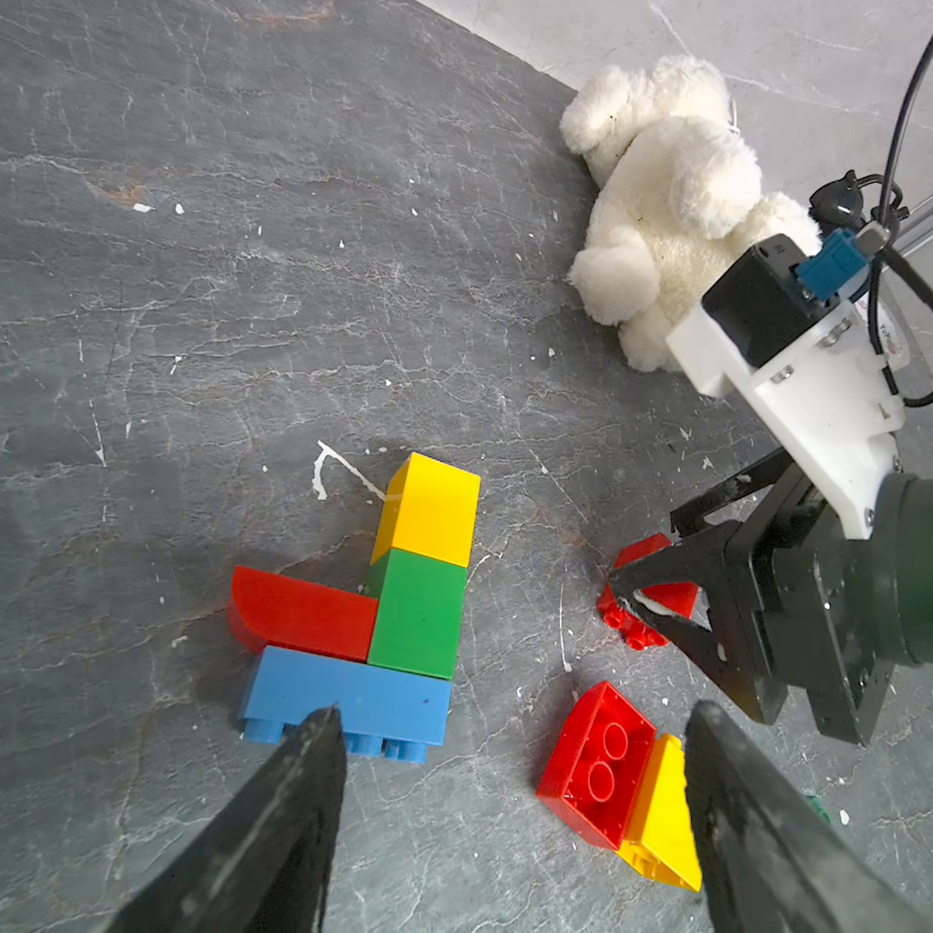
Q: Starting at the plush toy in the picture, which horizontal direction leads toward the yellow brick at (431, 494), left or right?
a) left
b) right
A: a
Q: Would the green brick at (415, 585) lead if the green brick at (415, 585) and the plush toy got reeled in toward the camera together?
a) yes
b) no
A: a
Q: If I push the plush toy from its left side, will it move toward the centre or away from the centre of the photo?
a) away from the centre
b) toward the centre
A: a
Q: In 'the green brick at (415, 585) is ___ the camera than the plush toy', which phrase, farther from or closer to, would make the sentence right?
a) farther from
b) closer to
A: b
